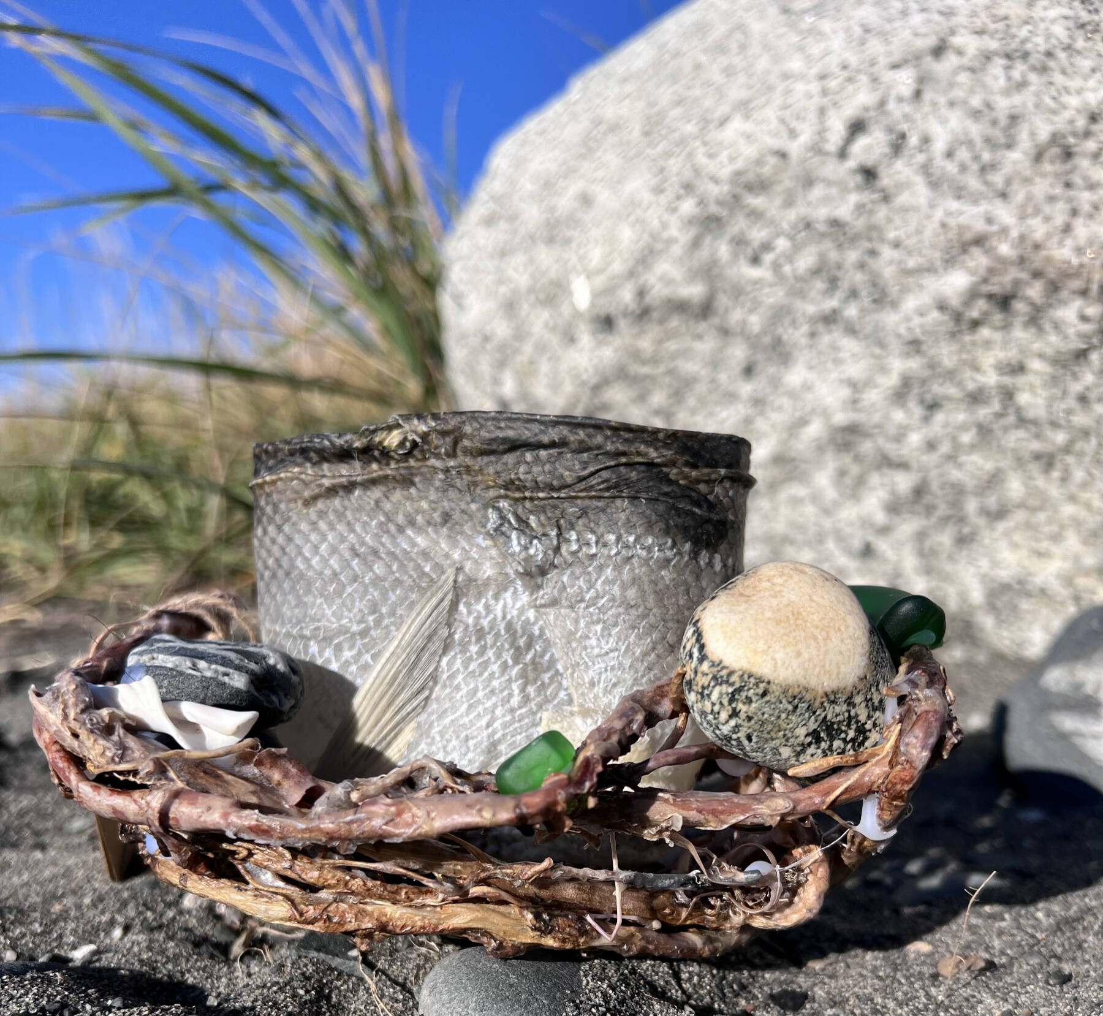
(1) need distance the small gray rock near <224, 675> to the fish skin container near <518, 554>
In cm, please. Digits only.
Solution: 7
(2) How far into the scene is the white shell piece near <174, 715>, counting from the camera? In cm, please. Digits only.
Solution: 29
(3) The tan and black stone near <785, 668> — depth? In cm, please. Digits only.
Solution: 27
